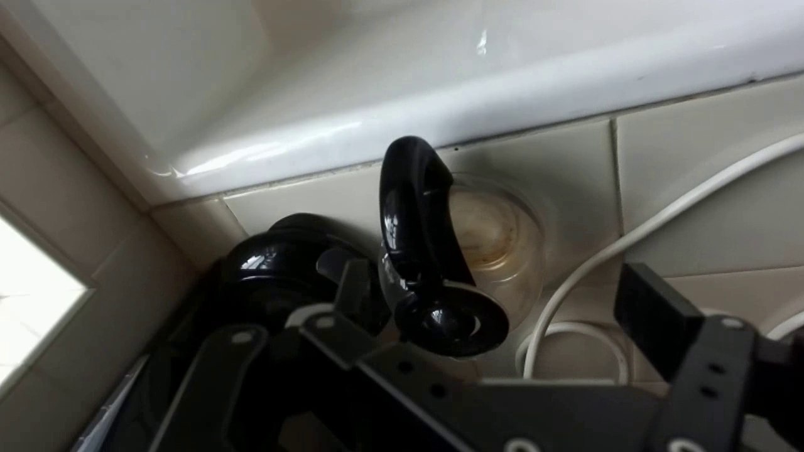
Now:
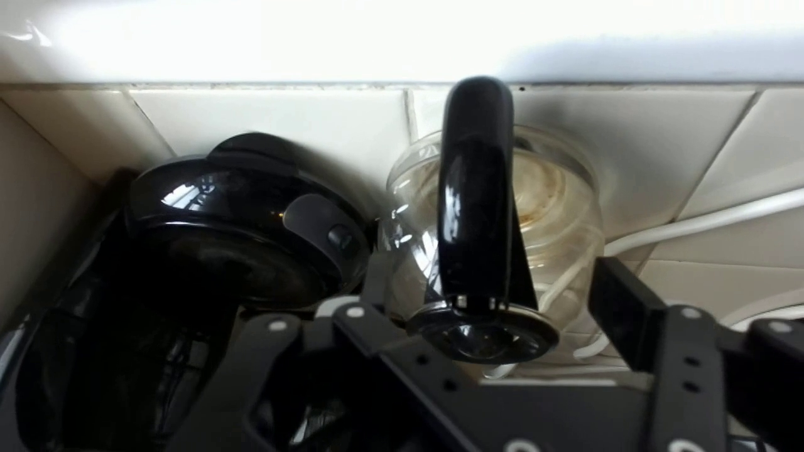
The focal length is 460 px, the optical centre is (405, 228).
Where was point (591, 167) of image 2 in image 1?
[527, 200]
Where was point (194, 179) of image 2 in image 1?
[261, 250]
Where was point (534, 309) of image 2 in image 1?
[472, 285]
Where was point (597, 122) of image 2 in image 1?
[516, 163]
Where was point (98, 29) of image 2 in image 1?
[205, 160]
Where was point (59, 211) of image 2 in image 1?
[179, 292]
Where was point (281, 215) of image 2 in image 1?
[315, 264]
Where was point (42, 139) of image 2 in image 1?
[172, 244]
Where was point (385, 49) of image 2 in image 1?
[364, 139]
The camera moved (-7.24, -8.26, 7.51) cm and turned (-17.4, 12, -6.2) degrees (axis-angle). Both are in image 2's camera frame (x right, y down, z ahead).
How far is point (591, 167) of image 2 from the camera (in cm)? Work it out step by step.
In image 1: (527, 200)
Lens distortion: small
Without the rotation = (527, 200) rotated by (17.4, -12, 6.2) degrees = (442, 65)
Shift in x = 442 - 591 = -149 px
Pixels from centre = 442 - 405 = 37 px
Depth = (focal length * move right - pixels from centre * move ahead) / shift = (460 * (-7.24) - 37 * 7.51) / (-149) = (-3330.4 - 277.87) / (-149) = -3608.27 / (-149) = 24.2 cm
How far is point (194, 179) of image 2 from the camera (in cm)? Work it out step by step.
In image 1: (261, 250)
Lens distortion: small
Without the rotation = (261, 250) rotated by (17.4, -12, 6.2) degrees = (143, 78)
Shift in y = 78 - 179 = -101 px
Pixels from centre = 78 - 228 = -150 px
Depth = (focal length * move down - pixels from centre * move ahead) / shift = (460 * (-8.26) - (-150) * 7.51) / (-101) = (-3799.6 - (-1126.5)) / (-101) = -2673.1 / (-101) = 26.5 cm
